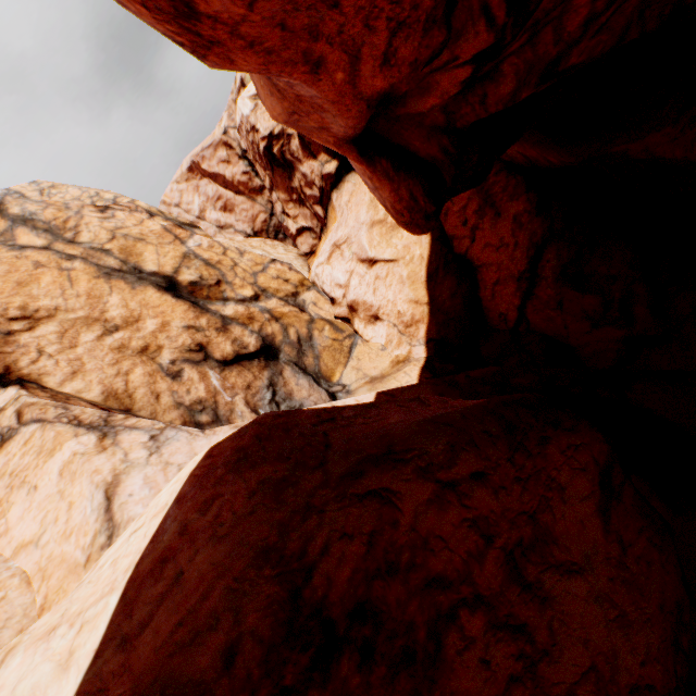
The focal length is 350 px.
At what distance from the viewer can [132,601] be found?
1617 millimetres

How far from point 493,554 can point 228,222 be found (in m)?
37.1

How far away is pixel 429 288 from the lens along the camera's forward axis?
1645 cm

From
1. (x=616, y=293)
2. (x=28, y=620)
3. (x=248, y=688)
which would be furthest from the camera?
(x=616, y=293)

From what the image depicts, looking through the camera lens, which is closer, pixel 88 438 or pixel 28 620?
pixel 28 620

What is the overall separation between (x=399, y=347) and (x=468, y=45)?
13.6 metres

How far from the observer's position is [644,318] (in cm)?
1142

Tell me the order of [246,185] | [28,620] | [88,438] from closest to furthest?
[28,620] → [88,438] → [246,185]

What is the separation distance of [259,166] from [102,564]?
83.4ft

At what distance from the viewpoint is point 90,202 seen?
19.0 meters

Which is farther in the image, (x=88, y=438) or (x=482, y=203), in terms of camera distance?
(x=482, y=203)

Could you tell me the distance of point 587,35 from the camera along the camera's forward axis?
3768mm

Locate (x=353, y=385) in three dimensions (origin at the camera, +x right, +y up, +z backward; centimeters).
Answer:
(29, -184, -1705)

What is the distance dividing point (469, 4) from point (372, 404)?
4.03m

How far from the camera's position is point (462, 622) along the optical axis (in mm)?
1649

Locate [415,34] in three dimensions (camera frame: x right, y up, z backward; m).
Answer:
(0.67, 3.10, -3.44)

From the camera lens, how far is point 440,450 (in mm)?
1780

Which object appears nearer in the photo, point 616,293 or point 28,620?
point 28,620

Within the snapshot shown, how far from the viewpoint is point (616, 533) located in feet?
6.95

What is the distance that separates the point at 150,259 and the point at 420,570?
58.7 ft

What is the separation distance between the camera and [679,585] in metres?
2.29

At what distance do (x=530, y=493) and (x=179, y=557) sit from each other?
1.83 meters

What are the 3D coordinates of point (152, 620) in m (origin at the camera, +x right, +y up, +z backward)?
(-0.82, -1.15, -1.47)
